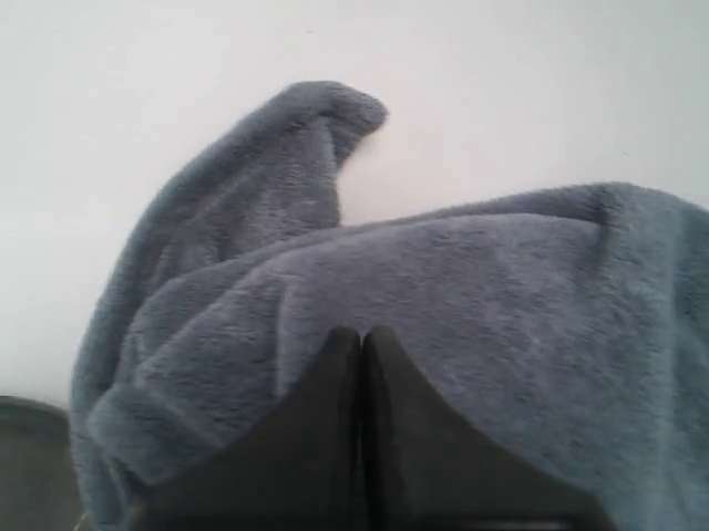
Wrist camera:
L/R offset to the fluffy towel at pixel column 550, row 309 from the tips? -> right by 6 cm
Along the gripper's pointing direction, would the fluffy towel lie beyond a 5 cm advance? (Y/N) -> Y
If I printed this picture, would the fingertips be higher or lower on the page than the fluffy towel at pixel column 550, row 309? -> lower
